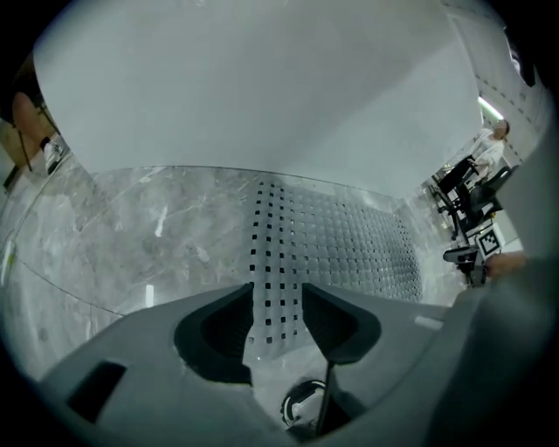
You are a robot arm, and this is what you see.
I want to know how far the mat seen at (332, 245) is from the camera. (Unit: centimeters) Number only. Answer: 29.5
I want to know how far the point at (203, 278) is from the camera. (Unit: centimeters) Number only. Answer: 19.9
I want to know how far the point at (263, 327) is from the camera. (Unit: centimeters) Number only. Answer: 18.9
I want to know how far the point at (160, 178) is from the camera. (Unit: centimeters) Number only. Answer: 25.2
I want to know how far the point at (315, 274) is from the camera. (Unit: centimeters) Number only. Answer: 25.5
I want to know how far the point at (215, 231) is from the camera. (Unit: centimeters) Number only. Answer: 24.1
